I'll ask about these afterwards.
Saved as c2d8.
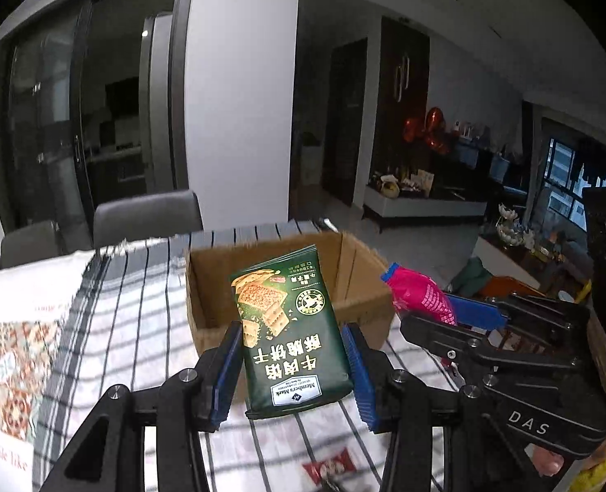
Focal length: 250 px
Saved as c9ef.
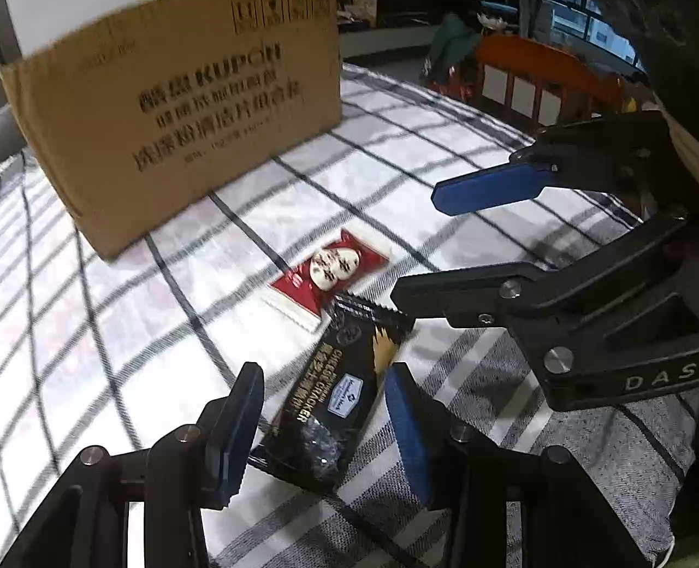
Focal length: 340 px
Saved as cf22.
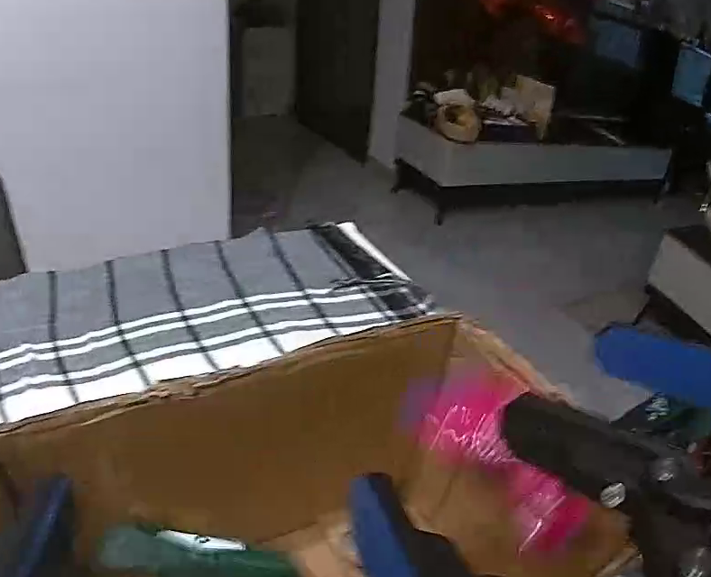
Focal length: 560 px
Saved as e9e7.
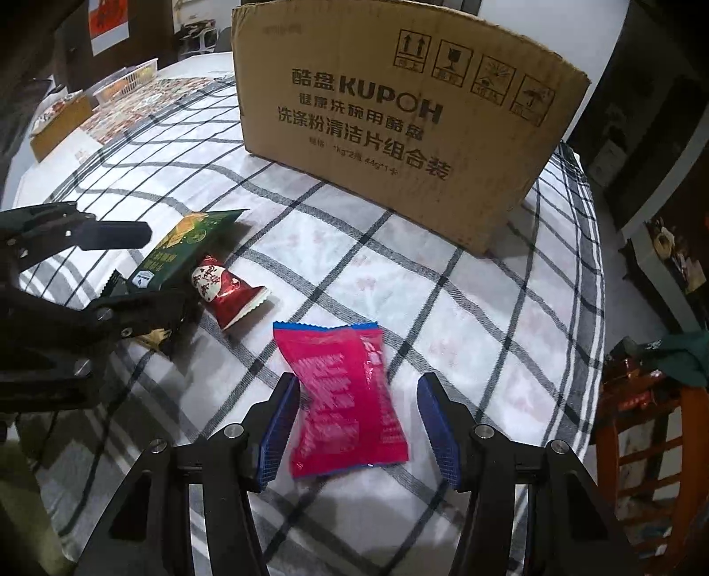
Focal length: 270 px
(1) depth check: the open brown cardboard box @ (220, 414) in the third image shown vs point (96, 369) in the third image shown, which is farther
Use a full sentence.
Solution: For the open brown cardboard box @ (220, 414) in the third image shown versus point (96, 369) in the third image shown, the deeper object is point (96, 369) in the third image shown.
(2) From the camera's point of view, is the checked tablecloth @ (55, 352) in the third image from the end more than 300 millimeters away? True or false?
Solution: false
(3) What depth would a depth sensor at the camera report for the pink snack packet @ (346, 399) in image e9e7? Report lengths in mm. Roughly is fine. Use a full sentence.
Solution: The pink snack packet @ (346, 399) in image e9e7 lies at roughly 116 millimeters from the camera.
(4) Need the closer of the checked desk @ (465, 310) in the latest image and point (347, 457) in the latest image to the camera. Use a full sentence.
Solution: Of the checked desk @ (465, 310) in the latest image and point (347, 457) in the latest image, the lower depth value goes to point (347, 457) in the latest image.
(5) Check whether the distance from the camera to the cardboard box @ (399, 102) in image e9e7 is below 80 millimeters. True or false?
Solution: false
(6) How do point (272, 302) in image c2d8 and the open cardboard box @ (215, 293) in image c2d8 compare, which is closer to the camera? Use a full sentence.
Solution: Measured from the camera, the closer of point (272, 302) in image c2d8 and the open cardboard box @ (215, 293) in image c2d8 is point (272, 302) in image c2d8.
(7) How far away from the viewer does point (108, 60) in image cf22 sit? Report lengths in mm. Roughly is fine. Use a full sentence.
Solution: Seen from the camera, point (108, 60) in image cf22 lies at a depth of 1087 millimeters.
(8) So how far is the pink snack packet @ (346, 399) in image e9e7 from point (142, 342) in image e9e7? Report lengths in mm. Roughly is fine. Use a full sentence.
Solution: The pink snack packet @ (346, 399) in image e9e7 and point (142, 342) in image e9e7 are 133 millimeters apart.
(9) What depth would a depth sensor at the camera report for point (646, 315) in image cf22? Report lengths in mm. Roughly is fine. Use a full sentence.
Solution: Along the camera's viewing axis, point (646, 315) in image cf22 is 2000 millimeters out.
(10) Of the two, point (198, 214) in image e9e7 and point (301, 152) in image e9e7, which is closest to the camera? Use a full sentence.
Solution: Looking at point (198, 214) in image e9e7 and point (301, 152) in image e9e7, the camera sits closer to point (198, 214) in image e9e7.
